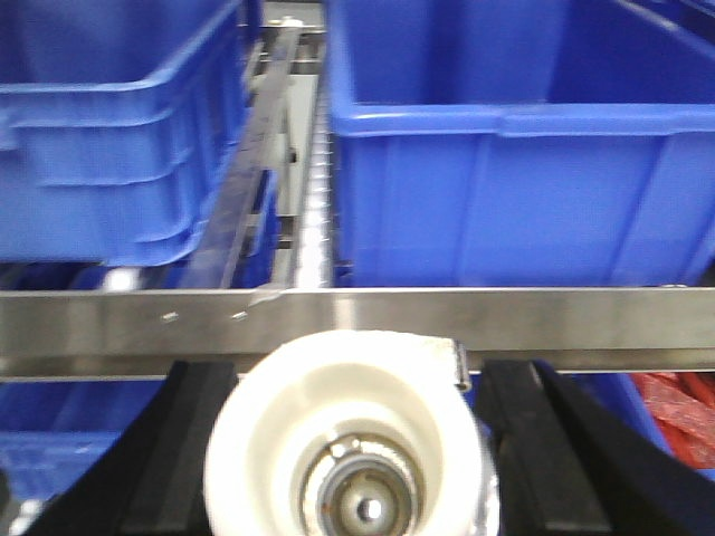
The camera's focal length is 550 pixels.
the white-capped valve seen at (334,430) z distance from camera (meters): 0.110
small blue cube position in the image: No small blue cube in view
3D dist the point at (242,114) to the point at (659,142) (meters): 0.524
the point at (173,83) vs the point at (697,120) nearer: point at (697,120)
